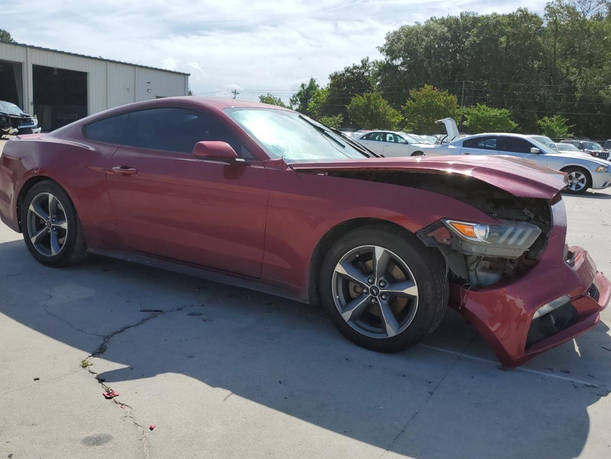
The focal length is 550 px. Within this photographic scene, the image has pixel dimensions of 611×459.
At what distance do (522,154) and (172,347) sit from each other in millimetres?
12903

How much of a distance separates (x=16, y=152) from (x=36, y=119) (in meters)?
23.6

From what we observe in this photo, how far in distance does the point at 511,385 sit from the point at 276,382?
50.5 inches

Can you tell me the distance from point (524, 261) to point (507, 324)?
0.49 meters

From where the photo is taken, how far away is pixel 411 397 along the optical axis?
281 cm

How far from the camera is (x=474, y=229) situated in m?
2.96

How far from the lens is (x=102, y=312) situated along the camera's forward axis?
3792 millimetres

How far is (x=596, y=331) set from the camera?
3868 millimetres

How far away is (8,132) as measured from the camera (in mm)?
24126

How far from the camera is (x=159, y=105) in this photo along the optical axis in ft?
14.2

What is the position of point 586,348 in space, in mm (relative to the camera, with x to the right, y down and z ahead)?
(1816, 769, 3560)

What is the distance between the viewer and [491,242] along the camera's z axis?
2950 mm

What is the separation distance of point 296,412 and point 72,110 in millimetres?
42902

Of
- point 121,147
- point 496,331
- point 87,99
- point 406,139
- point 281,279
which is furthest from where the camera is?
point 87,99

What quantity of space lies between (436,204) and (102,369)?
6.66ft

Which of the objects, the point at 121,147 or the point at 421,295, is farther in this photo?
the point at 121,147

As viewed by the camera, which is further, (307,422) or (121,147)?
(121,147)

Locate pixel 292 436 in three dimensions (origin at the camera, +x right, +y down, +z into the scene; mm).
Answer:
(-59, 913, 2439)

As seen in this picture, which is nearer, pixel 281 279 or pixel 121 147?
pixel 281 279

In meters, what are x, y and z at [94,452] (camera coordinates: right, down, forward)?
(-0.86, 0.91, 2.26)

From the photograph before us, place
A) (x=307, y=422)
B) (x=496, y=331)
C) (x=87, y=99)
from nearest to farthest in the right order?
(x=307, y=422) < (x=496, y=331) < (x=87, y=99)

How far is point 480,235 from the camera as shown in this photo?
2.95m

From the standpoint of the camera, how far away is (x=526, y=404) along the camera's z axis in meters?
2.79
